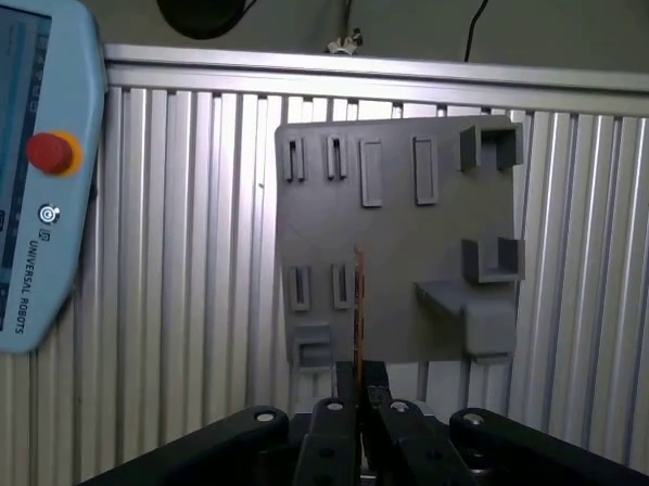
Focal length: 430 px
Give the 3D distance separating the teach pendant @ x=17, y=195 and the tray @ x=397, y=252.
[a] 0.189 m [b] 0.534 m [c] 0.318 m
[c]

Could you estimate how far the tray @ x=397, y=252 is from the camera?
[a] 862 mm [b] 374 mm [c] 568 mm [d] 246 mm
[b]

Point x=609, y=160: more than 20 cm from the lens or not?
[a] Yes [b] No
[a]

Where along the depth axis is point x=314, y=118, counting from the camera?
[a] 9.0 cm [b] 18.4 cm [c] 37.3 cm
[c]

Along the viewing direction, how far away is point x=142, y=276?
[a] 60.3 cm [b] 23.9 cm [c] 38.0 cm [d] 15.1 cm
[c]

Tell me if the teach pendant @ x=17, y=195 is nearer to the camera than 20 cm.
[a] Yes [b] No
[b]

